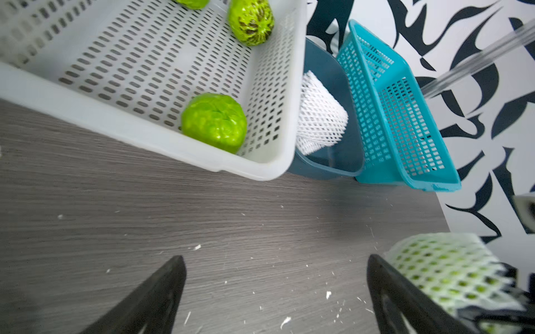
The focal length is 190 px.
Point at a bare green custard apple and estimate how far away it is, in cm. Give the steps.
Pixel: (251, 20)
Edge pixels: (229, 23), (274, 23)
Size in pixels = 274 - 229 = 45 px
True size ~ 7.4 cm
Distance from the camera = focal length * true size / size in pixels = 190 * 7.4 / 45 = 31.2 cm
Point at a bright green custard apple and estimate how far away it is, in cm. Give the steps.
Pixel: (214, 120)
Edge pixels: (186, 107), (246, 130)
Size in pixels = sqrt((246 - 186)**2 + (130 - 107)**2) = 64 px
True size ~ 6.5 cm
Distance from the camera = focal length * true size / size in pixels = 190 * 6.5 / 64 = 19.3 cm
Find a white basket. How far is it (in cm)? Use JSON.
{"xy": [118, 61], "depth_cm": 21.9}
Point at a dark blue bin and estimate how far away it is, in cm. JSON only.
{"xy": [338, 160], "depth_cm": 34.6}
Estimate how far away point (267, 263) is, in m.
0.234
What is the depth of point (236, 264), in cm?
21.4
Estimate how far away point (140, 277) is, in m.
0.169
